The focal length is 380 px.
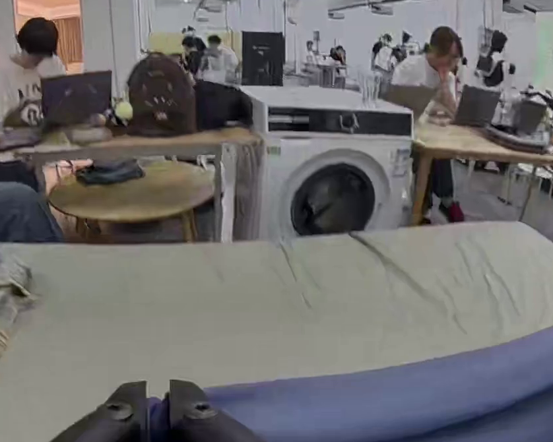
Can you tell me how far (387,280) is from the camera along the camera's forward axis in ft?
2.647

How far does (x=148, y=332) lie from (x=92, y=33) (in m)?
5.738

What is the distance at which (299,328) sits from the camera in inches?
25.27

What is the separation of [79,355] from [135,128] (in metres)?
0.814

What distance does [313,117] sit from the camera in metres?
1.198

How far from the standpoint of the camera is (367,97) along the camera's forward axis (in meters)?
1.410

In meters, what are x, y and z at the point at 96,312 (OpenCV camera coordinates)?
(-0.310, 0.166, 0.596)

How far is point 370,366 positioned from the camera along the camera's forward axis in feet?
1.892

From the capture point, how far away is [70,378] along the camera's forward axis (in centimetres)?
45.3

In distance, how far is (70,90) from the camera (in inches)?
47.22

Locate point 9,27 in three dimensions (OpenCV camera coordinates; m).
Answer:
(-3.822, -3.075, 4.184)

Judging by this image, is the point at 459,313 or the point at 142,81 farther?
the point at 142,81

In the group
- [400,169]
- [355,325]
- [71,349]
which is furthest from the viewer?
[400,169]

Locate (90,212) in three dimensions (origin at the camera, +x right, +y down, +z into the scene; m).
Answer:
(-0.688, -0.032, 1.283)

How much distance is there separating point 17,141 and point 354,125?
113.3 cm

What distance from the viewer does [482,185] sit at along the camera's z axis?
3484 mm

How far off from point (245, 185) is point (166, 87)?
46.8 centimetres

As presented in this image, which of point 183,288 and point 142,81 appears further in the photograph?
point 142,81

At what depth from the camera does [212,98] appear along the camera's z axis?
124.2 cm

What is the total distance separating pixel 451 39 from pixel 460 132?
0.640 metres

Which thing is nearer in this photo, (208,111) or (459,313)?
(459,313)

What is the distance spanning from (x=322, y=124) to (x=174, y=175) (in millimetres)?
794

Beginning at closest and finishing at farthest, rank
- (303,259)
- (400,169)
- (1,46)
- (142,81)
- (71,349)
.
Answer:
(71,349) → (303,259) → (142,81) → (400,169) → (1,46)
